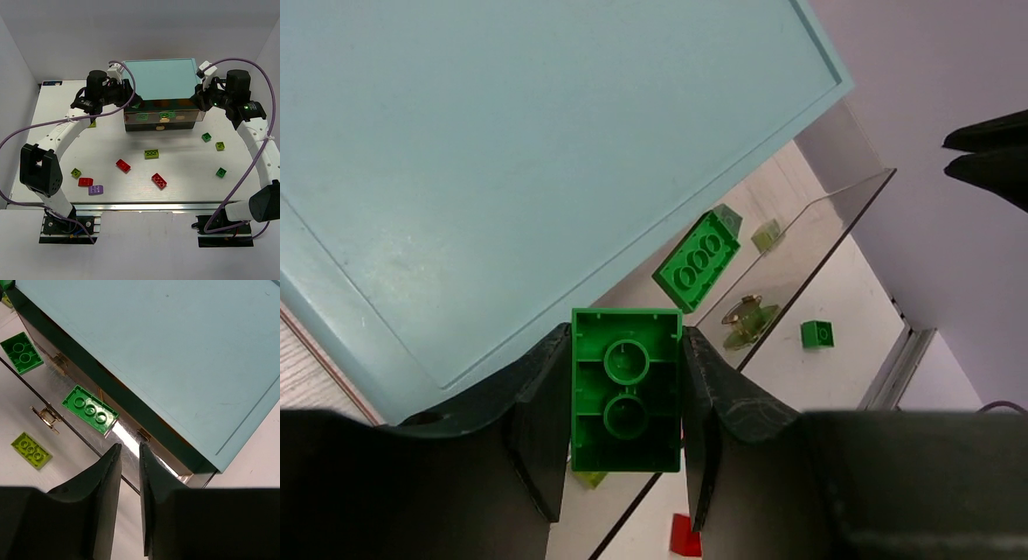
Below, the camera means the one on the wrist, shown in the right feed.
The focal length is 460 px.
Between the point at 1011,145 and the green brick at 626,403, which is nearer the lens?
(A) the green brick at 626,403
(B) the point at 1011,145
A

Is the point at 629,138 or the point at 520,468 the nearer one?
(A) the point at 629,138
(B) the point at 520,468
B

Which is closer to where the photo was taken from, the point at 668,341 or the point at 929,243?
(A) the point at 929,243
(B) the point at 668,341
B

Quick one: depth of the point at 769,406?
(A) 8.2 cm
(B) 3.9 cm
A

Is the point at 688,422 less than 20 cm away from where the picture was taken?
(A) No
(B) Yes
B

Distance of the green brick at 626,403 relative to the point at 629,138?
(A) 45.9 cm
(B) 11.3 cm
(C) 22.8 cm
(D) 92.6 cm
B

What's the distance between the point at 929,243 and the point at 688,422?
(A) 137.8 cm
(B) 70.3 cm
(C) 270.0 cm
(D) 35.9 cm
B

